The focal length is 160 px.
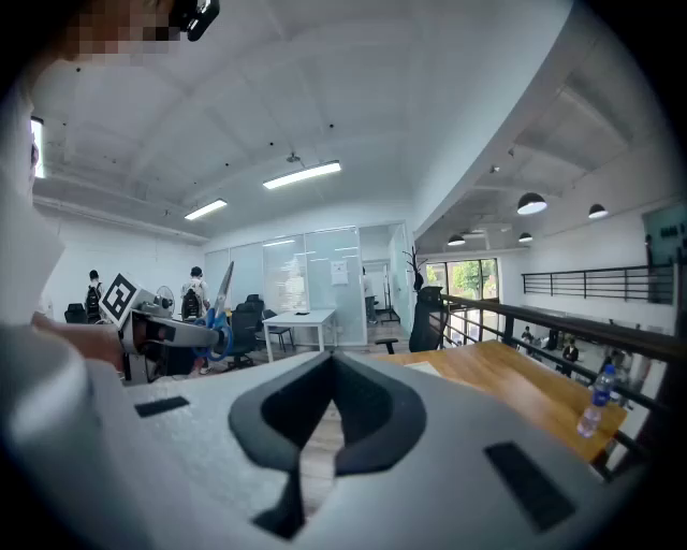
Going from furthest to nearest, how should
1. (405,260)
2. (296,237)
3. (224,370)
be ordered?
(296,237)
(405,260)
(224,370)

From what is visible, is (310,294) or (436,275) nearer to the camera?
(310,294)

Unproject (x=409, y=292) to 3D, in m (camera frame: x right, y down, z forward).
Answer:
(1.378, 0.356, 2.916)

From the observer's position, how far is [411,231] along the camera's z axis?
2.88 metres

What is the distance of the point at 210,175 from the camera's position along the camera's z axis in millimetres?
2434

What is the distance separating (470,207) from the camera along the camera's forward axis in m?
4.00

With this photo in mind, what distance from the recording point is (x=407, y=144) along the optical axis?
85.66 inches

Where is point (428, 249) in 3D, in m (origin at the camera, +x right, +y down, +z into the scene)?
(2.961, -0.782, 4.790)

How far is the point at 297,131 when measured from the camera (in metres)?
1.95

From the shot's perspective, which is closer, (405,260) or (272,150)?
(272,150)

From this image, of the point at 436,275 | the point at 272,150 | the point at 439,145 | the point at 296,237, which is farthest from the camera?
the point at 436,275

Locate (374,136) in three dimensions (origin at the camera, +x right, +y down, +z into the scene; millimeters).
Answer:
(589, -2171, 2089)

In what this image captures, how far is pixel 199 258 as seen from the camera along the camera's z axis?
364.8cm

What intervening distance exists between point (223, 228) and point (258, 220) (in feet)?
3.72

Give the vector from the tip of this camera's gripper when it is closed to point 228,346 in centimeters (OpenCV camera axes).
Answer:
(-16.1, 5.9, 10.5)

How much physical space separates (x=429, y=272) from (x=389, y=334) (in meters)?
3.08

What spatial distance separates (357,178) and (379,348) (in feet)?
11.00

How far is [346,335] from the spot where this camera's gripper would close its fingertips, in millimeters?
3197

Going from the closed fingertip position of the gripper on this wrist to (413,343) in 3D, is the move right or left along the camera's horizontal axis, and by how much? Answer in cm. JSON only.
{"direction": "right", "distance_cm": 76.4}

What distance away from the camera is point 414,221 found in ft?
9.17

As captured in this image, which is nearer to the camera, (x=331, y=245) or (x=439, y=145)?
(x=439, y=145)

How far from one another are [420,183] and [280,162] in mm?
2418

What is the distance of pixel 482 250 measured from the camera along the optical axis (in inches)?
176.33

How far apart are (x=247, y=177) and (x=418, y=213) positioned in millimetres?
3316

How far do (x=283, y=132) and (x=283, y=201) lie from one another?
161.1cm

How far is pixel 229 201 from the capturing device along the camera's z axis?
3.32 m

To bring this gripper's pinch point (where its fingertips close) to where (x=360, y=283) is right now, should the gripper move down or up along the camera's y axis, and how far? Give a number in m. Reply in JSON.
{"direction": "down", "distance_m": 0.120}
